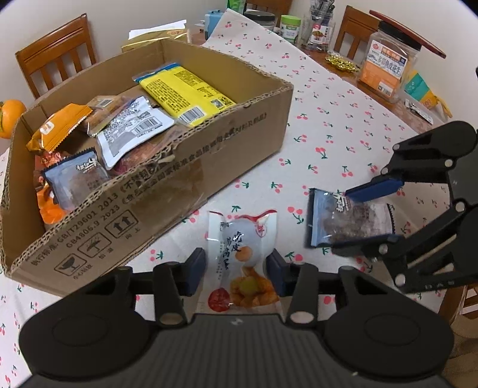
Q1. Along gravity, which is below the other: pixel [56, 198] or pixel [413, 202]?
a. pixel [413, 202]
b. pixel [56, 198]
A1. a

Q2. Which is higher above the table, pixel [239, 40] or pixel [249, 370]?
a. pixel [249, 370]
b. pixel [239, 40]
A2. a

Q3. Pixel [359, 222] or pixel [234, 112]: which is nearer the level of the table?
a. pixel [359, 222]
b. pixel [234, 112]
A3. a

